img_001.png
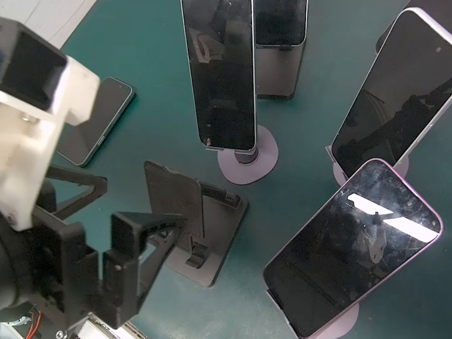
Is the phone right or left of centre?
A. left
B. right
B. right
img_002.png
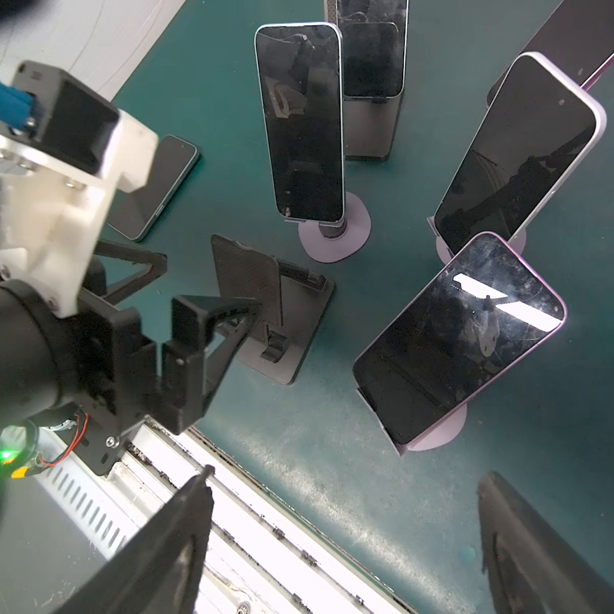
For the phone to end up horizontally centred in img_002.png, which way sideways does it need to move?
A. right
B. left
B. left
